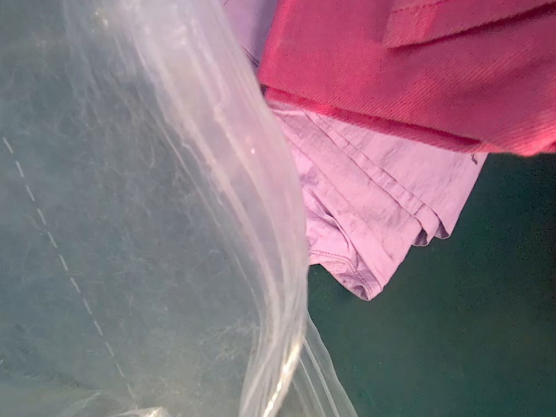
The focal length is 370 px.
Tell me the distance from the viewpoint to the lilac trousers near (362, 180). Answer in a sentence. Relative to the camera, the lilac trousers near (362, 180) sits at a depth of 279 mm.
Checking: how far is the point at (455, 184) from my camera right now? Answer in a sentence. In this image, the depth of the point at (455, 184) is roughly 315 mm.
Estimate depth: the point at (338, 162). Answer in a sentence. The point at (338, 162) is at a depth of 273 mm.
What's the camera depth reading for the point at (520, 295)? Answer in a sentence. From where the picture was taken, the point at (520, 295) is about 350 mm away.
